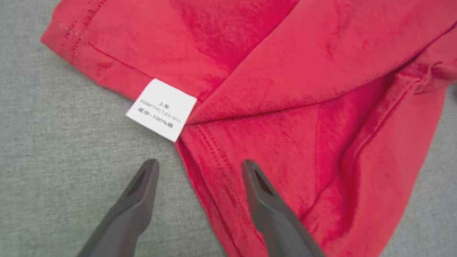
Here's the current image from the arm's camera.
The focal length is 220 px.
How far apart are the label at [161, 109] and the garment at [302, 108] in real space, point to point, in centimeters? 8.6 centimeters
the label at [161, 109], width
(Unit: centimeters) 2.6 centimeters
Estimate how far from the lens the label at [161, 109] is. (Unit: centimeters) 11.0 centimeters
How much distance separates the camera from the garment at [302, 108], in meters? 0.135 meters
